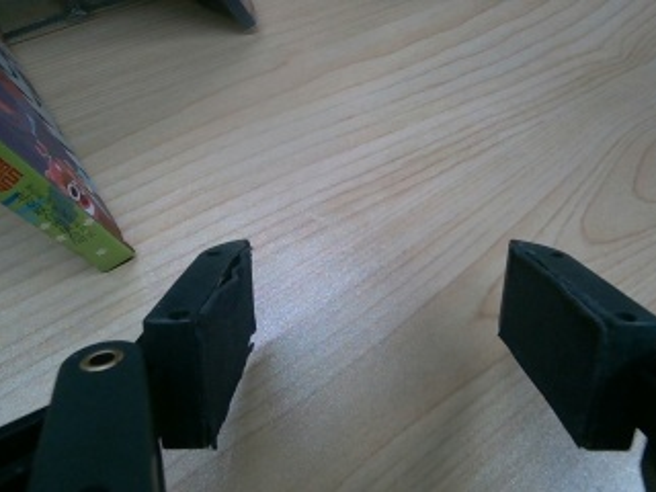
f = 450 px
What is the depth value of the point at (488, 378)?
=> approximately 110mm
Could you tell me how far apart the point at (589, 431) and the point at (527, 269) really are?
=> approximately 30mm
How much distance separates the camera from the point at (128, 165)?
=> approximately 148mm
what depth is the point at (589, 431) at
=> approximately 69mm
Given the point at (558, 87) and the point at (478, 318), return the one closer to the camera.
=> the point at (478, 318)
